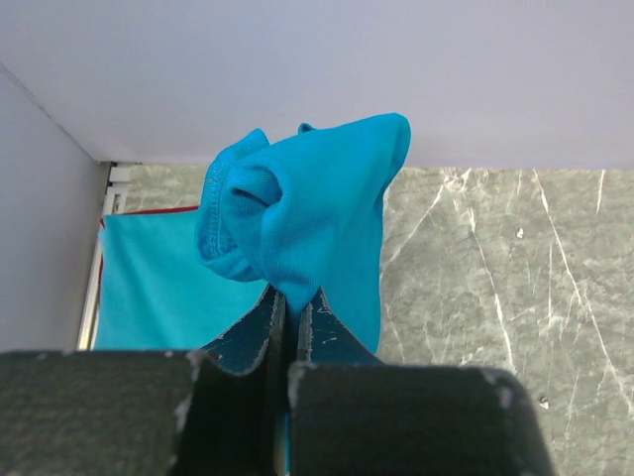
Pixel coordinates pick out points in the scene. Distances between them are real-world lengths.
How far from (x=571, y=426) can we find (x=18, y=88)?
683 mm

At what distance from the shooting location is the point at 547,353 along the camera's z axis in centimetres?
43.7

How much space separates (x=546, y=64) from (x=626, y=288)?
0.956 feet

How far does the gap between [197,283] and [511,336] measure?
0.354m

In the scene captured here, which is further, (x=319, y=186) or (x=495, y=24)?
(x=495, y=24)

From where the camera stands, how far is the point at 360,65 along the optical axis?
0.359 meters

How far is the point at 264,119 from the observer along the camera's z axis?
0.437 m

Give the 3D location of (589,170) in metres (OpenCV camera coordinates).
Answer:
(0.363, -0.093, 0.507)

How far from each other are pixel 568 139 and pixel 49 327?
65.1 cm

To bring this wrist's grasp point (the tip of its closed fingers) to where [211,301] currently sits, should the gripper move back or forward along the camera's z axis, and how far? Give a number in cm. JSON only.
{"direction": "forward", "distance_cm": 23.1}

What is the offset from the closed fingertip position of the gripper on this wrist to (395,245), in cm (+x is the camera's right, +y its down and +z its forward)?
(10.4, -1.2, 32.7)

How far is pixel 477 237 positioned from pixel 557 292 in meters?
0.111

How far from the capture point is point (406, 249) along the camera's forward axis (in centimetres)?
47.5

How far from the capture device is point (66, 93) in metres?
0.402

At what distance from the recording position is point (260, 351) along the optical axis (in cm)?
7.8

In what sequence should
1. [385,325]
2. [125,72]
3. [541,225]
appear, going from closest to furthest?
[125,72], [385,325], [541,225]

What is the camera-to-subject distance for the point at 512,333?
0.444 meters

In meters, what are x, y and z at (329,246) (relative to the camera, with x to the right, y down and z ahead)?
(0.005, 0.002, 0.135)

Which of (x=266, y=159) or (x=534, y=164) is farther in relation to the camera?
(x=534, y=164)

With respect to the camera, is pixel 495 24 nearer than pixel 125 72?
Yes

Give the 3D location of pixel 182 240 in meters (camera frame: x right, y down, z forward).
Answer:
(-0.140, 0.000, 0.409)

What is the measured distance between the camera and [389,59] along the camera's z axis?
35.0cm

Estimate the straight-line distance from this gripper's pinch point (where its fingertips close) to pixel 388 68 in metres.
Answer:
0.287

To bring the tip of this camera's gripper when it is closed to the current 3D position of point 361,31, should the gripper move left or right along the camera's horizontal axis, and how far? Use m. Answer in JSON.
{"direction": "right", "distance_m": 0.044}

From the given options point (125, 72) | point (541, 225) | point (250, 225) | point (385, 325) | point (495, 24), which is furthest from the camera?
point (541, 225)

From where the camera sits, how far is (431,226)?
48.4 cm

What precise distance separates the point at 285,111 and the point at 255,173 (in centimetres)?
32.3
